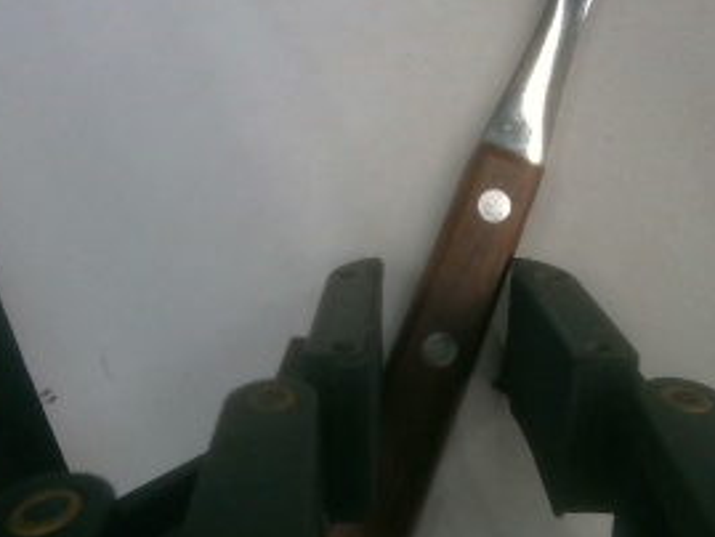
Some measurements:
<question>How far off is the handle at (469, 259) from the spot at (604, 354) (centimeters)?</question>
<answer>From the spot at (604, 354) to the handle at (469, 259) it is 2.9 cm.</answer>
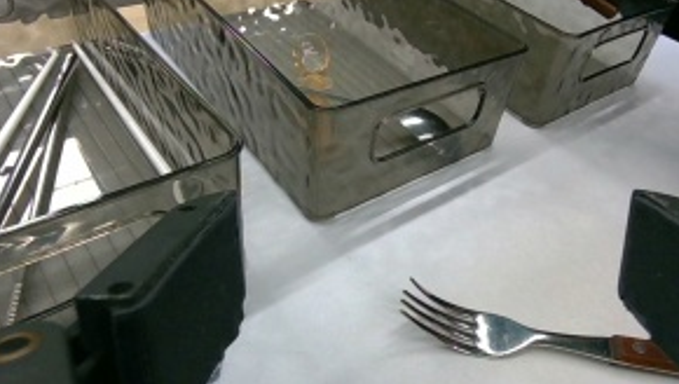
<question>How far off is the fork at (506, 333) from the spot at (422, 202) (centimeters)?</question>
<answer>From the spot at (422, 202) to the fork at (506, 333) it is 9.4 cm.</answer>
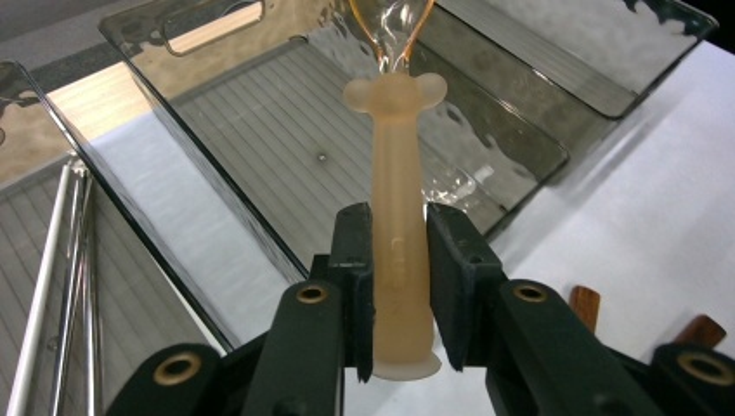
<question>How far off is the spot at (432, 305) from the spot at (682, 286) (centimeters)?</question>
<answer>From the spot at (682, 286) to the spot at (432, 305) it is 25.6 cm.</answer>
